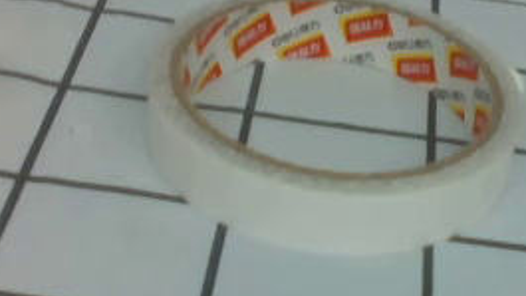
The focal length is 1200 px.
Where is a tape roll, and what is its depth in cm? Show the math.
Pixel: (302, 207)
Edge pixels: (150, 107), (518, 136)
Size in the image = sqrt((518 - 150)^2 + (136 - 107)^2) = 369 px
Real size ≈ 9.6 cm
Distance from the camera = focal length * real size / size in the image = 1200 * 9.6 / 369 = 31.2 cm
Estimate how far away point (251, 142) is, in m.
0.33
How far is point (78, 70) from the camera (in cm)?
34.3
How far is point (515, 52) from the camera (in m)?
0.38
